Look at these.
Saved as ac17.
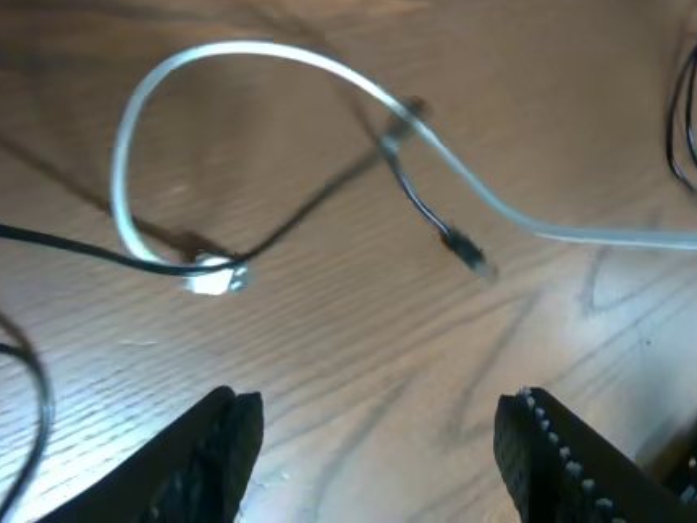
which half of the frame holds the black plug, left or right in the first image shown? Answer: right
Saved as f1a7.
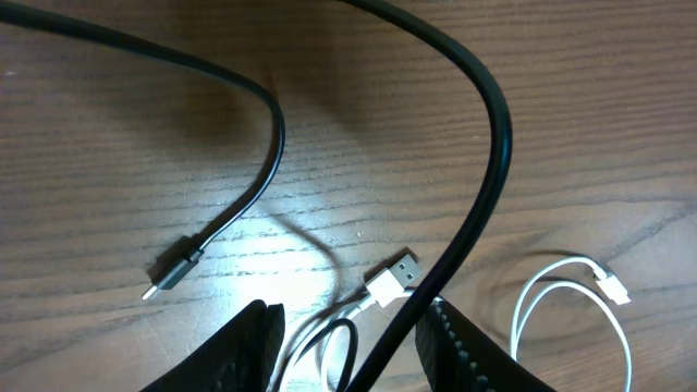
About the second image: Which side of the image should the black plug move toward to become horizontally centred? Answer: right
